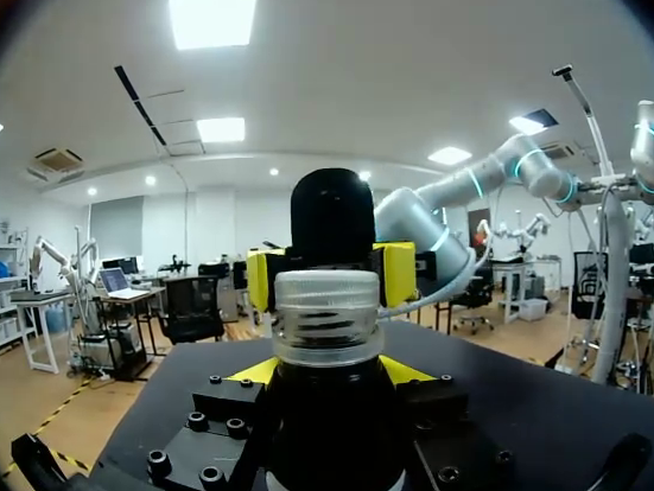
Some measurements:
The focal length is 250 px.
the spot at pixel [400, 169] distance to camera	353cm
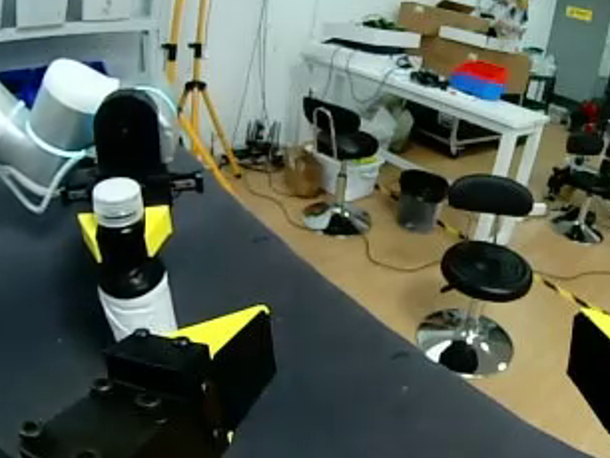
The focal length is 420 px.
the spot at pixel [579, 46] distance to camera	329cm
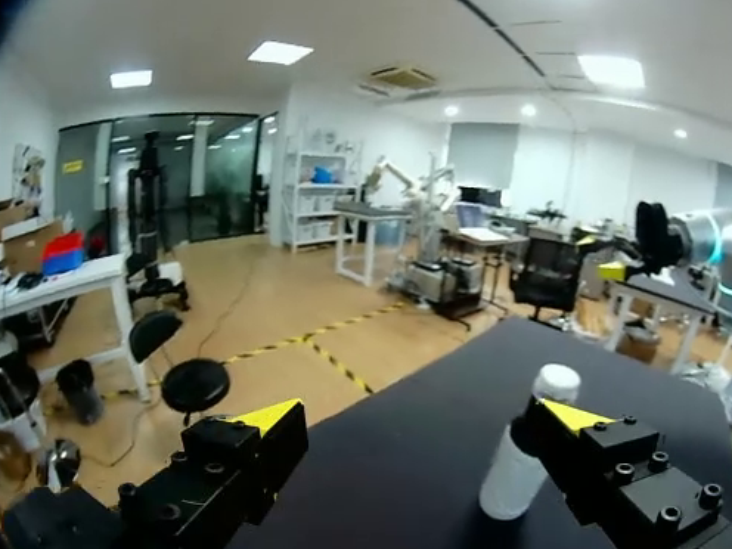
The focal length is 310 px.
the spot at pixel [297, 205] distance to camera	352cm
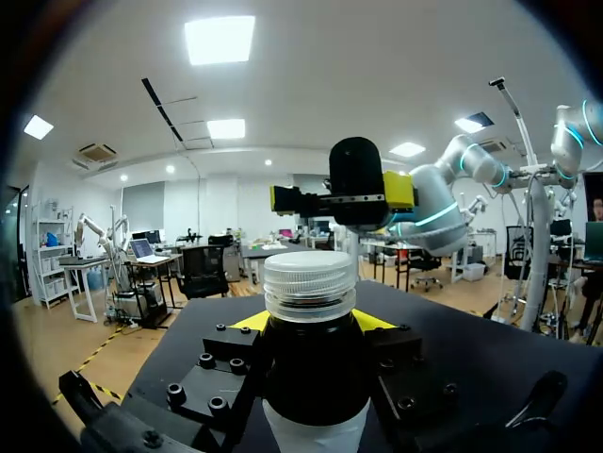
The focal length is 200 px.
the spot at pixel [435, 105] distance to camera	169cm
